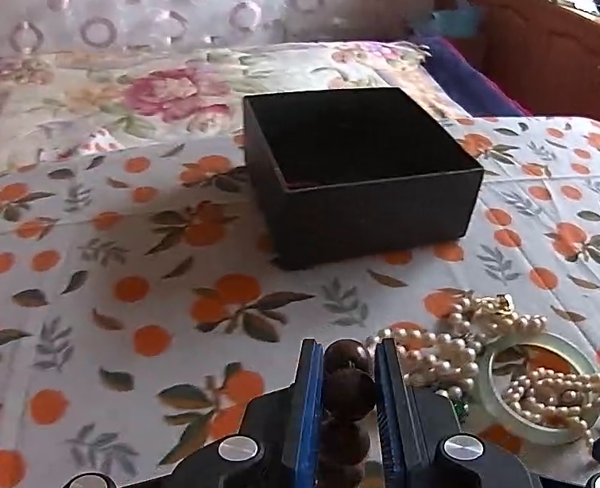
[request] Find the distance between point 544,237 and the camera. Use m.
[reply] 0.323 m
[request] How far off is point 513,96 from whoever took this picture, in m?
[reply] 1.780 m
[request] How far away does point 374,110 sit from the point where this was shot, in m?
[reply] 0.370 m
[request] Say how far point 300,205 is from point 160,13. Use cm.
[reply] 198.0 cm
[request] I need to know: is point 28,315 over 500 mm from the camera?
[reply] No
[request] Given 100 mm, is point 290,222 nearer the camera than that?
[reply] No
